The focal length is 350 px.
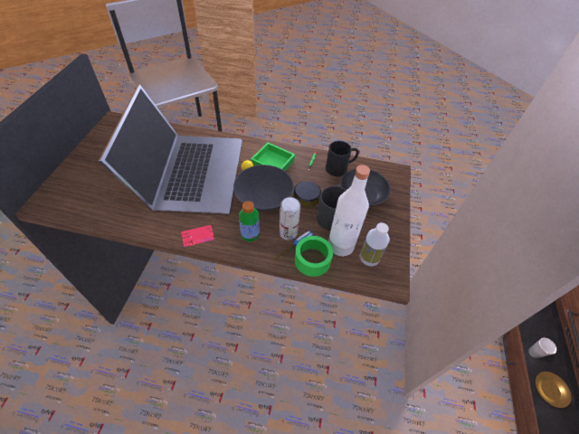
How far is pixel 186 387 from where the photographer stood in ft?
5.013

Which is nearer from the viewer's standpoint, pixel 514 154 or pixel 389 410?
pixel 514 154

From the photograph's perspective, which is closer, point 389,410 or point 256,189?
point 256,189

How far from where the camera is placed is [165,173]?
3.719 ft

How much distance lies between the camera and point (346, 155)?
1109mm

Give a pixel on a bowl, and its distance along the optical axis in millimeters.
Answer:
(263, 186), 1129 millimeters

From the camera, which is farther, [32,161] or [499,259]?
[32,161]

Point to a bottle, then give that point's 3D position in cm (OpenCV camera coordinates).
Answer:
[374, 245], at (21.8, 7.3, 89.4)

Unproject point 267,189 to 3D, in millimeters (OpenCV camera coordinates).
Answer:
(-71, -88, 1122)

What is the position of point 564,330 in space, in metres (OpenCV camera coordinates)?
(1.250, 0.515, 1.591)

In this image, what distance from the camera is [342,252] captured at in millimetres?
972

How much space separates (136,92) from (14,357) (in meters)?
1.361

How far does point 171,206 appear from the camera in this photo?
3.450 ft

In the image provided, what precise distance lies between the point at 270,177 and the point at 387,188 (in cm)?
37.3

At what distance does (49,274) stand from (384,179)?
175.7 centimetres

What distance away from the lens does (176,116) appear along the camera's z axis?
2680mm

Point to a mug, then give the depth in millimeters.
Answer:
(339, 162), 1126 millimeters

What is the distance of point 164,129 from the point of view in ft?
3.855

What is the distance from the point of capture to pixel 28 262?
73.33 inches

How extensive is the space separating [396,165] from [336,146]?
9.27 inches
